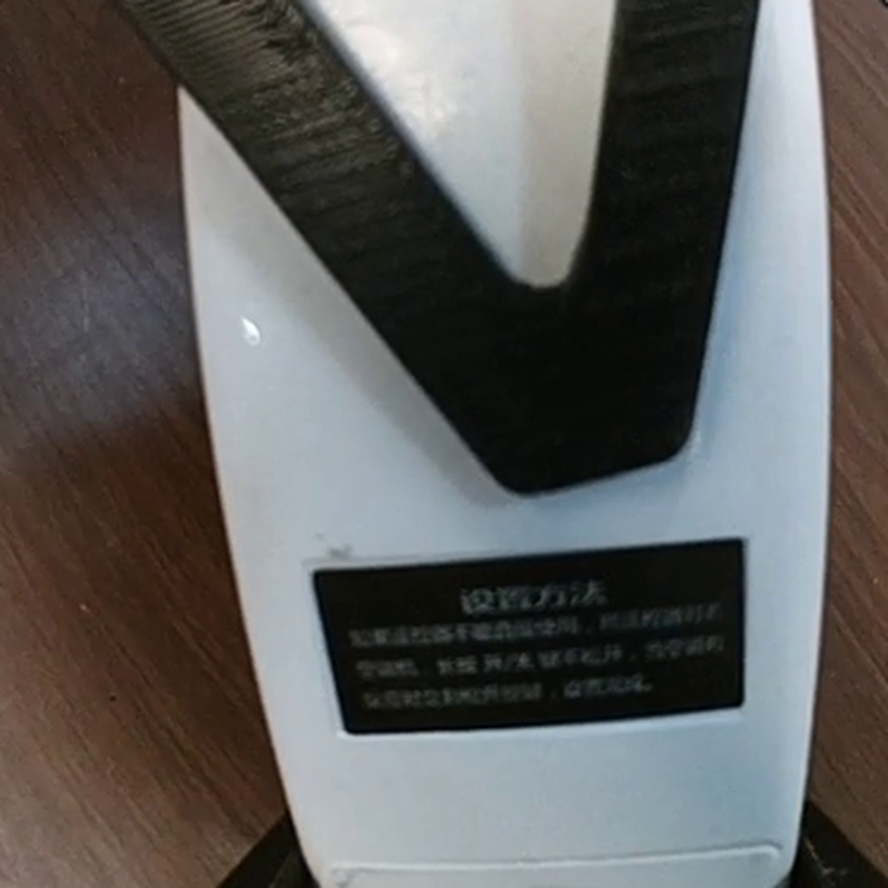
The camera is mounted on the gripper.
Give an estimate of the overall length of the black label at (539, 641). Maybe 3.6 centimetres.
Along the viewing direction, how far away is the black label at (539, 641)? Looks like 6.7 centimetres.
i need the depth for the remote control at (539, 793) Estimated at 7.0 centimetres.
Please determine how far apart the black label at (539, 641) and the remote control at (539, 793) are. I'd say 1.7 centimetres.
